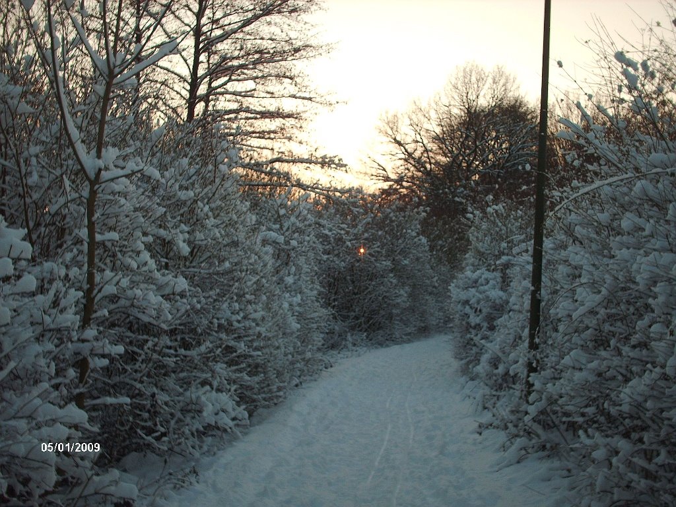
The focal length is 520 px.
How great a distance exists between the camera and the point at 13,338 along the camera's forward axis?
11.3 ft

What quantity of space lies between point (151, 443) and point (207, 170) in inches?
161

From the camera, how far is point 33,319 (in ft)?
12.2

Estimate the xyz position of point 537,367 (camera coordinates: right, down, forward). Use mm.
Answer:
(2692, 1540, 7000)

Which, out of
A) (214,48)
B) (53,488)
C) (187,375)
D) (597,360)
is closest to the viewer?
(53,488)

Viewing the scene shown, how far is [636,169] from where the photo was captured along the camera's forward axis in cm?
509

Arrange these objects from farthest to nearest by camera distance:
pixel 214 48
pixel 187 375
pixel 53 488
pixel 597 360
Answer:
pixel 214 48 → pixel 187 375 → pixel 597 360 → pixel 53 488

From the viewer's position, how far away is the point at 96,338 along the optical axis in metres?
4.89

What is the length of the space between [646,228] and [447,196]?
84.8 feet

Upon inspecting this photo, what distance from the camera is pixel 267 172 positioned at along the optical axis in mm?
14742

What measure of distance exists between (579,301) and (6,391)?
504cm

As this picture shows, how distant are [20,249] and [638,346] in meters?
5.02

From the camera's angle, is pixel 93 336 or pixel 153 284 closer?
pixel 93 336

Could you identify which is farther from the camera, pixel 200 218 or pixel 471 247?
pixel 471 247

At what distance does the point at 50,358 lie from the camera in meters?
3.84

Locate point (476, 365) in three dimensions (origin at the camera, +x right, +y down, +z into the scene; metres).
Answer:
(3.48, 2.81, 13.02)

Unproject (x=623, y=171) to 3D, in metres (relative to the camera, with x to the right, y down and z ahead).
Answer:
(2.88, -0.82, 5.23)

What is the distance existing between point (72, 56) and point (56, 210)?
192 centimetres

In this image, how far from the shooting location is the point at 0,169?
15.1ft

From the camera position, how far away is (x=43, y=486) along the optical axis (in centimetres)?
344

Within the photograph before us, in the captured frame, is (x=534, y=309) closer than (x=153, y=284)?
No

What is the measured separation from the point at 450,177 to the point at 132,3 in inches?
959

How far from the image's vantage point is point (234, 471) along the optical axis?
642 cm
